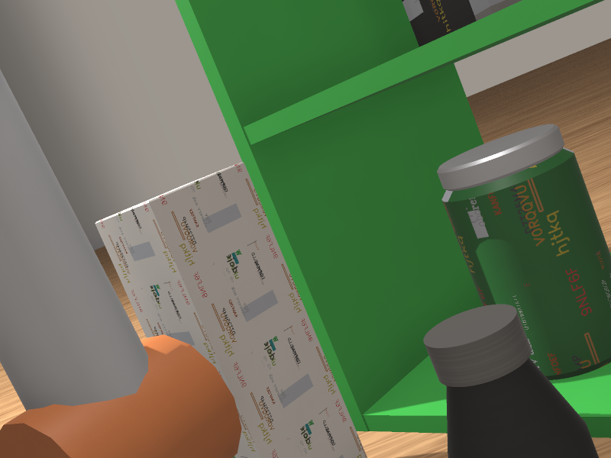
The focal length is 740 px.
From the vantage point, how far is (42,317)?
0.337 m

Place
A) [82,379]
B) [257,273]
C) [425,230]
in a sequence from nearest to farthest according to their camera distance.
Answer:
1. [82,379]
2. [257,273]
3. [425,230]

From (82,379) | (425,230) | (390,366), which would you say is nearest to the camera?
(82,379)

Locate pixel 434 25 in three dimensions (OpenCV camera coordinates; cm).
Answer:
(9.8, -15.5, 56.4)

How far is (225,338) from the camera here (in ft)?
1.312

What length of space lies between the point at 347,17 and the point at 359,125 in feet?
0.292

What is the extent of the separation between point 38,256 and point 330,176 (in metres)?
0.252

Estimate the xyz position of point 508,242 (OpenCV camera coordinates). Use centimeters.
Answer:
(11.9, 0.8, 43.6)

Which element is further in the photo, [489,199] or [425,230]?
[425,230]

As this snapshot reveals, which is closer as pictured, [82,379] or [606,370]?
[82,379]

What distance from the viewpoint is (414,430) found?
49.1cm

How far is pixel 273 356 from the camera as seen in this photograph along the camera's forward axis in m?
0.418

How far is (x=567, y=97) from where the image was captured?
223.7 centimetres

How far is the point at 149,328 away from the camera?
17.19 inches

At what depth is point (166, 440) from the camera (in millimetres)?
345

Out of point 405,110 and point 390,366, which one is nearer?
point 390,366

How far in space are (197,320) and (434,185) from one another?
298mm

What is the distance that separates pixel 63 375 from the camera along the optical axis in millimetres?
338

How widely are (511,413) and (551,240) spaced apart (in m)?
0.235

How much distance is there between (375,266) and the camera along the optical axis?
0.557 meters

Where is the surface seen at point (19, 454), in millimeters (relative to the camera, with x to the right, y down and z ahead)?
(-132, 104, 340)

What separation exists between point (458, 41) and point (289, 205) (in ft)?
0.600

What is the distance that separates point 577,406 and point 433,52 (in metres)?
0.211
